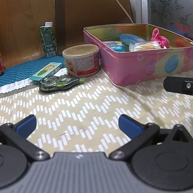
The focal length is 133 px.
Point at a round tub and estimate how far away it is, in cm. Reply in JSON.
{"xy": [81, 59], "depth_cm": 27.5}
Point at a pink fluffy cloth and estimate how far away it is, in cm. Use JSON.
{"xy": [160, 39], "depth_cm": 35.5}
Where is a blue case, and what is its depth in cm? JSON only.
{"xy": [134, 38], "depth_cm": 40.5}
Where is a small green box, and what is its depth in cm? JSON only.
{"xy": [48, 71], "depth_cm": 32.1}
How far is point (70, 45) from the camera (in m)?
0.529
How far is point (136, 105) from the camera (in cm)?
20.1
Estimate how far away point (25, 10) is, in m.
0.410
